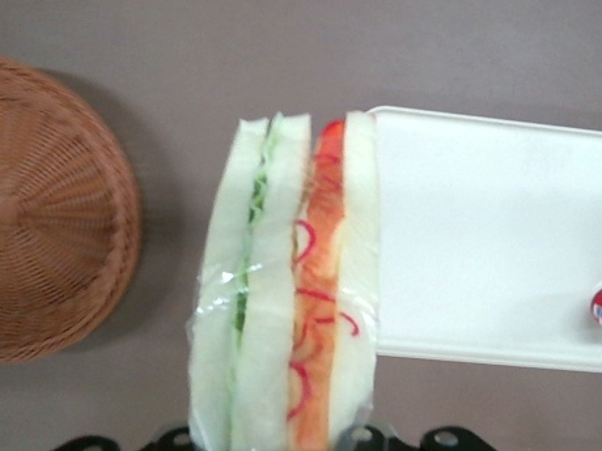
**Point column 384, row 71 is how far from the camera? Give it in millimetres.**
505 millimeters

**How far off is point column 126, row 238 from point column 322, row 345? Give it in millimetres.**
417 millimeters

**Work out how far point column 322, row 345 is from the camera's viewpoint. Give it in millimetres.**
121 millimeters

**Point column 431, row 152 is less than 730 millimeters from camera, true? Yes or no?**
Yes

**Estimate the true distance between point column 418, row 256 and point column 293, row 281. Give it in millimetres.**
431 millimeters

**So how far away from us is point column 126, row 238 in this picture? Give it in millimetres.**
500 millimeters

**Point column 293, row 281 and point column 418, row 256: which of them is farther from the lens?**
Point column 418, row 256

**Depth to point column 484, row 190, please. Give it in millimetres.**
522 millimeters

